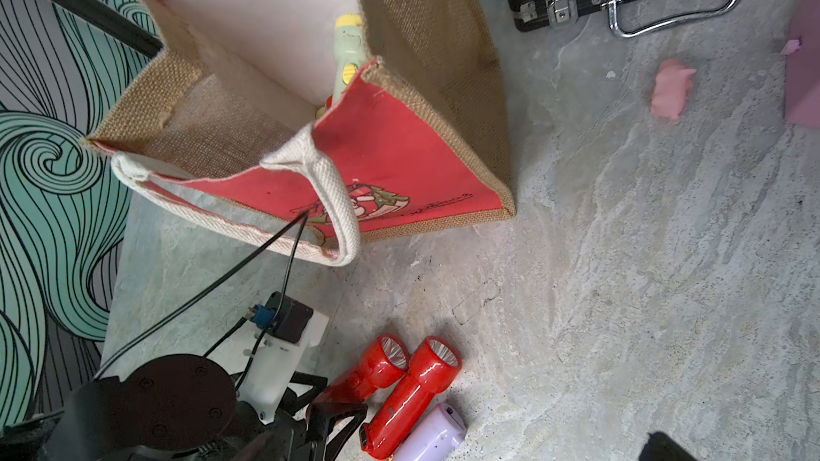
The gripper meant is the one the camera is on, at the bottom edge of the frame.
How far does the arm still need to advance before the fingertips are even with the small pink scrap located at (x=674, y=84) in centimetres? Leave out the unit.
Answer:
28
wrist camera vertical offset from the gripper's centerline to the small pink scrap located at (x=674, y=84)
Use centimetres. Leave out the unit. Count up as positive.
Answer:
7
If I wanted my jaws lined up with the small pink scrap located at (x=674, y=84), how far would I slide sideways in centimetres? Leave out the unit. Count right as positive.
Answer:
19
